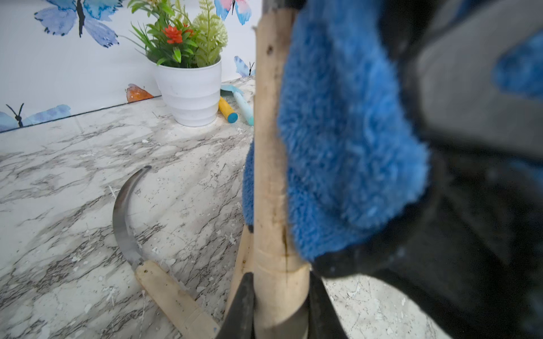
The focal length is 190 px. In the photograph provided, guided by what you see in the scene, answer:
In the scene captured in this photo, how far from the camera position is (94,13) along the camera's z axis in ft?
1.168

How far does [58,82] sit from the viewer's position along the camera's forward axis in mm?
370

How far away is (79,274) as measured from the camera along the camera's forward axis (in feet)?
0.676

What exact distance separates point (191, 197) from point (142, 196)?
0.068 m

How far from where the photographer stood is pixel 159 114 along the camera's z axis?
0.414 metres

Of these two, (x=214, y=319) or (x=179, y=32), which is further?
(x=179, y=32)

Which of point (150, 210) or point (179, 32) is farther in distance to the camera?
point (179, 32)

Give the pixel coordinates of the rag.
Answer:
(338, 147)

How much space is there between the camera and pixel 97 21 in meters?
0.364

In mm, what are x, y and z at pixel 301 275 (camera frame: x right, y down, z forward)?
(9, 33, 65)

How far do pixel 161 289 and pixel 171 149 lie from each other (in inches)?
9.16

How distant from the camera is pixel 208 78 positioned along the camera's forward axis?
1.110 ft

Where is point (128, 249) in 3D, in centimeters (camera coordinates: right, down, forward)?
(-17.5, 8.6, 22.9)

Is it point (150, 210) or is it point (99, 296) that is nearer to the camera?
point (99, 296)

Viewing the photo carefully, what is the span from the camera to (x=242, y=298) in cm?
6.4

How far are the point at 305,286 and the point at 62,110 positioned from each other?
0.576 m

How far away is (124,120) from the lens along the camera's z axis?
38.7 cm

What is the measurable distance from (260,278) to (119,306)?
0.716 feet
